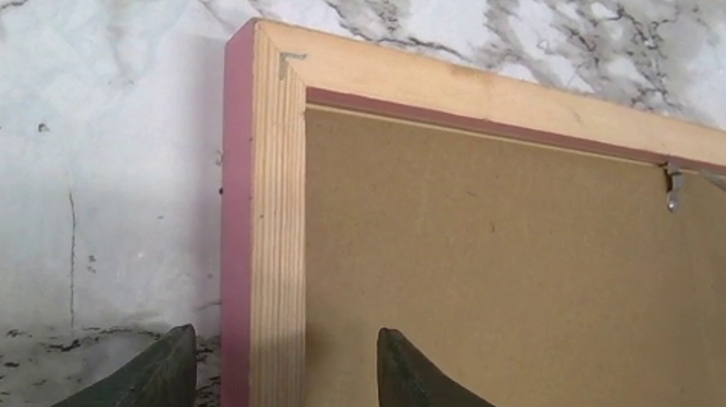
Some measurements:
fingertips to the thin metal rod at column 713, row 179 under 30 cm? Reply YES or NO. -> YES
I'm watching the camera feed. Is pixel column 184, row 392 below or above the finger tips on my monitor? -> below
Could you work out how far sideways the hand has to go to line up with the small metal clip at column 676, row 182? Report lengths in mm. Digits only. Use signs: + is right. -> 157
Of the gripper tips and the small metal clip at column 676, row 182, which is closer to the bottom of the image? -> the gripper tips
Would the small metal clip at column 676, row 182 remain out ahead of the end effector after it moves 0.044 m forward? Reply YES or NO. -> YES
